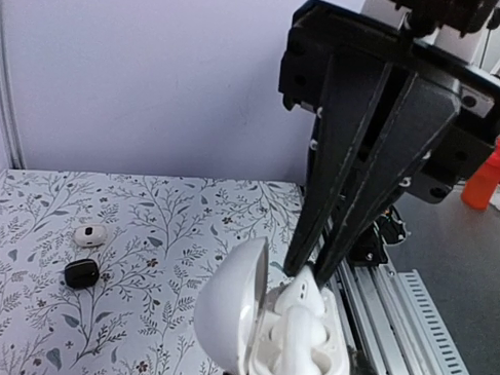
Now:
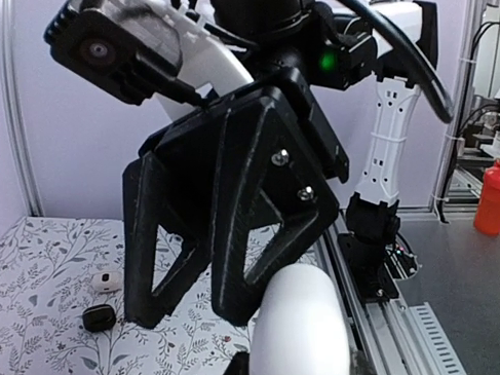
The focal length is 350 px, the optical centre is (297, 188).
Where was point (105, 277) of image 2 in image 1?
[88, 231]
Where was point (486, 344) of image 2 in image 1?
[472, 315]
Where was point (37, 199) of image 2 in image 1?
[19, 152]
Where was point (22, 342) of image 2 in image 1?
[0, 299]
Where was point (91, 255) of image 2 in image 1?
[74, 208]
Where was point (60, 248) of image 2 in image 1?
[41, 201]
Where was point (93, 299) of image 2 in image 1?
[76, 254]
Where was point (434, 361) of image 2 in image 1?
[423, 328]
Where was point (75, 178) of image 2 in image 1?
[59, 129]
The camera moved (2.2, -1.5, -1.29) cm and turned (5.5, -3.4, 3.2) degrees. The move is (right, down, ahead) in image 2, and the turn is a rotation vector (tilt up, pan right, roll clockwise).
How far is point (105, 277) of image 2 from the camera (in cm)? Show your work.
Same point in image 1: (88, 231)
Lens distortion: too large to triangulate
Depth by eye ~ 51.7 cm
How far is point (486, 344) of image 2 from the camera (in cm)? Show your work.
Same point in image 1: (472, 315)
Lens distortion: too large to triangulate
Depth by eye ~ 45.1 cm
